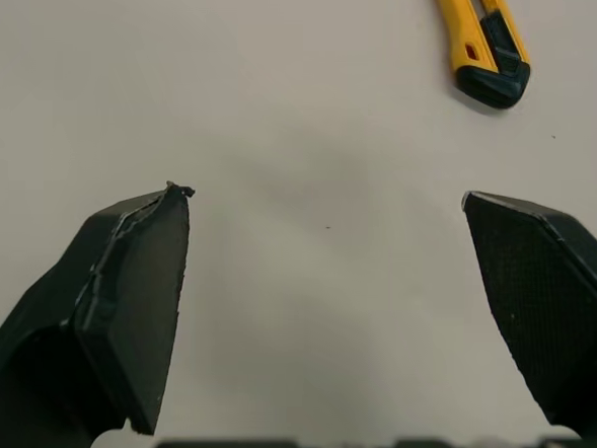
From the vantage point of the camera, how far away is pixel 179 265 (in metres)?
0.089

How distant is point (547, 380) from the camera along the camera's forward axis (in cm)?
6.7

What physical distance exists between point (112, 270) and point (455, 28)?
0.172m

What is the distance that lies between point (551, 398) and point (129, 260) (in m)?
0.073

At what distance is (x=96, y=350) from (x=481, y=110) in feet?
0.551

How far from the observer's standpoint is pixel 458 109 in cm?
16.6

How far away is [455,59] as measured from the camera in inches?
6.57

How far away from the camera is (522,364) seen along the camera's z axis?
0.074 metres

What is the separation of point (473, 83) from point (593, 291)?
13.0cm

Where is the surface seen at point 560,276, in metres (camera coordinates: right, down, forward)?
(0.042, 0.008, 0.063)

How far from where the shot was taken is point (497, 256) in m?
0.084

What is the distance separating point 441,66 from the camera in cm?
17.2

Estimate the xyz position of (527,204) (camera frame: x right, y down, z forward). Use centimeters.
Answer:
(4.5, -0.4, 7.8)

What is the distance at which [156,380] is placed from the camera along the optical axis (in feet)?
0.232

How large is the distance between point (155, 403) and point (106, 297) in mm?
24

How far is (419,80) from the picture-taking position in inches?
6.58

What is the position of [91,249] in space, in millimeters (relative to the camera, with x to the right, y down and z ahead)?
(-32, 4, 62)

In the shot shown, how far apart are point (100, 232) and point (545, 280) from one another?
7.5 cm
